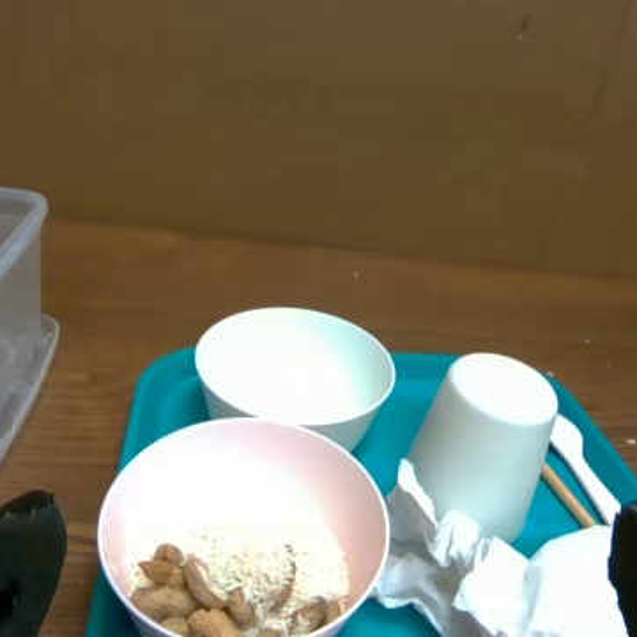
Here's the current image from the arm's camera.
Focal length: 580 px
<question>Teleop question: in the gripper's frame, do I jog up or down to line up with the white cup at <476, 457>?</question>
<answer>Down.</answer>
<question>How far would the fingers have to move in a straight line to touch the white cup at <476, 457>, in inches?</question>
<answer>Approximately 8in.</answer>
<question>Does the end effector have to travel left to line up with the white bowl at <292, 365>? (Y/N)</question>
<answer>Y.</answer>
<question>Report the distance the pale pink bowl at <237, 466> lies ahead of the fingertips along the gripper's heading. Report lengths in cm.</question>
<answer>Approximately 15cm.</answer>
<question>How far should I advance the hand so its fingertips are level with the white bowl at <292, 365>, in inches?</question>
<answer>Approximately 10in.</answer>
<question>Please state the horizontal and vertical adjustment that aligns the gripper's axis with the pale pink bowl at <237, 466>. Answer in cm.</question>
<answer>Left by 5cm / down by 12cm.</answer>
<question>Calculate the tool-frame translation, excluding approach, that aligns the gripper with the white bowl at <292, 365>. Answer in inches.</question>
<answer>Left by 1in / down by 5in.</answer>
